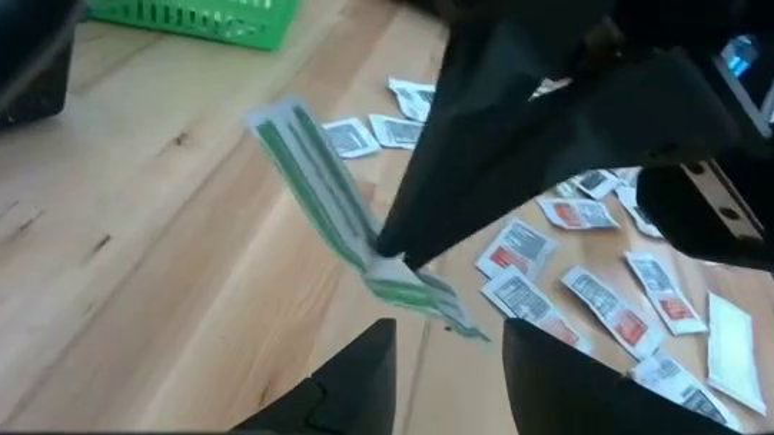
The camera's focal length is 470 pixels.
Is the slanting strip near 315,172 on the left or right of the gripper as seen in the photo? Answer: left
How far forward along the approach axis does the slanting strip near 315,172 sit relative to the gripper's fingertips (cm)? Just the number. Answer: 0.6
